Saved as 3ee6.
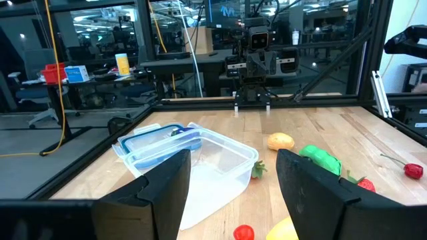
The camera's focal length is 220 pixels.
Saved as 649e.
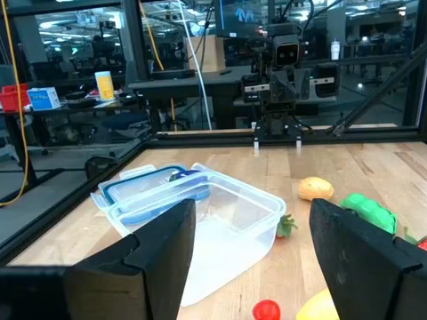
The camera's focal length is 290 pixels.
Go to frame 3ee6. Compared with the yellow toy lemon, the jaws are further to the left in the image.
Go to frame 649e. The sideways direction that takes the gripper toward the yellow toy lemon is right.
